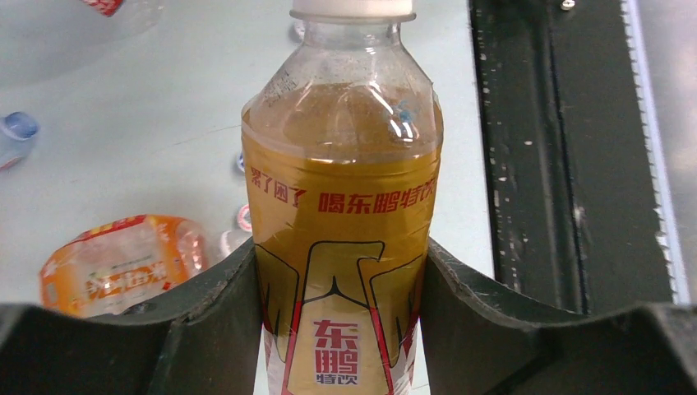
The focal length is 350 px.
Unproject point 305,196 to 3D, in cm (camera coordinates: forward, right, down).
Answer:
(8.7, -1.1, -0.1)

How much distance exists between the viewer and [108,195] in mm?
406

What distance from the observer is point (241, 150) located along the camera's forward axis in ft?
1.226

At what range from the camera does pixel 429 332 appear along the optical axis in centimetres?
11.2

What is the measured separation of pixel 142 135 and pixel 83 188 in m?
0.098

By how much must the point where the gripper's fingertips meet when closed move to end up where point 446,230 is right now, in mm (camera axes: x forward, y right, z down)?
(163, 87, 10)

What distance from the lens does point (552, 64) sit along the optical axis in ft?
1.014

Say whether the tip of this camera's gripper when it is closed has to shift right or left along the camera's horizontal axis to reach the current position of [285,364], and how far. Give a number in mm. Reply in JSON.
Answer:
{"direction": "left", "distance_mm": 20}

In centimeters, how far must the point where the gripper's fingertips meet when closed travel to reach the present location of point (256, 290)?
4.9

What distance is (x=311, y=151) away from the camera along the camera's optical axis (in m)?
0.083

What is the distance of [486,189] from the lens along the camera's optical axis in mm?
311

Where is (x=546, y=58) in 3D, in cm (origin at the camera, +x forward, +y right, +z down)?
(31.1, 17.4, -12.4)

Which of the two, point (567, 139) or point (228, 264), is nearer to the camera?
point (228, 264)

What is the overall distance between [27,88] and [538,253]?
64.0cm

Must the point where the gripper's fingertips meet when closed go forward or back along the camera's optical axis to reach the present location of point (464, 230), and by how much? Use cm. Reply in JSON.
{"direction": "forward", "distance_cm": 15.9}

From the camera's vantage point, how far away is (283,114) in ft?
0.286

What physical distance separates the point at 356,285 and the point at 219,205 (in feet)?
0.998

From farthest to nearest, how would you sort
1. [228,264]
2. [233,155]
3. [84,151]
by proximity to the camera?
[84,151]
[233,155]
[228,264]

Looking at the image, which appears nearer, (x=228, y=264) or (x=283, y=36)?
(x=228, y=264)

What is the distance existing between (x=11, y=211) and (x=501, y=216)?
1.873ft

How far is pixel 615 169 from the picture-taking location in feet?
0.933

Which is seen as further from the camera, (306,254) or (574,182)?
(574,182)

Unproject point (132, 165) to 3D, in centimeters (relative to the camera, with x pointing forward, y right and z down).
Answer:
(40.5, -25.2, -3.7)

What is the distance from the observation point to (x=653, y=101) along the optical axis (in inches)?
11.29

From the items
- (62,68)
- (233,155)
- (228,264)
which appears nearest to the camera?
(228,264)

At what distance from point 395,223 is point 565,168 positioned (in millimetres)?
265
